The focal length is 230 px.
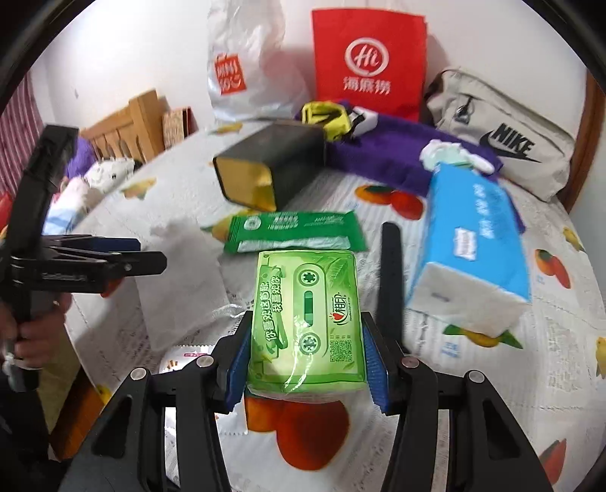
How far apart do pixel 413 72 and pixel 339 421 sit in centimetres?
52.5

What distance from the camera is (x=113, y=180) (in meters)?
0.815

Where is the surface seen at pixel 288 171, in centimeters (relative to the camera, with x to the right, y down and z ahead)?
(-1.9, -8.6, 22.3)

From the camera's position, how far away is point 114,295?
0.175 m

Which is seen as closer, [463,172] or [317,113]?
[463,172]

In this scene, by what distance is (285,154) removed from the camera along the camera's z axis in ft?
0.685

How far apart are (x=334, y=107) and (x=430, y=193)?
0.762 feet

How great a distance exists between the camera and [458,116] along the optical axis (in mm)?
310

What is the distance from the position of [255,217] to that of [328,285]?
14.5cm

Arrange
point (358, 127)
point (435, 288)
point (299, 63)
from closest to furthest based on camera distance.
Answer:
point (435, 288), point (358, 127), point (299, 63)

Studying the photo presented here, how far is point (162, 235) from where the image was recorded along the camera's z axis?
8.90 inches

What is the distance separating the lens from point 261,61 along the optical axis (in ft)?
1.078

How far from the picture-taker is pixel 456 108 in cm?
31.0

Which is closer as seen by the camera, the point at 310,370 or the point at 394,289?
the point at 310,370

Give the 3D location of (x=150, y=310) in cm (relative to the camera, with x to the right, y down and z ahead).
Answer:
(-13.7, 4.6, 16.5)

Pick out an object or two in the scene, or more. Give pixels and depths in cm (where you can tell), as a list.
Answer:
- black strip (390,272): 18.5 cm
- purple cloth (397,155)
- dark green wipes packet (295,232): 21.5 cm
- blue tissue box (473,249): 12.3 cm
- fruit-print bedspread (541,378)
- light green tissue pack (306,318): 10.3 cm

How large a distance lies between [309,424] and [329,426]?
0.012m

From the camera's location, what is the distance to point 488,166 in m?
0.247
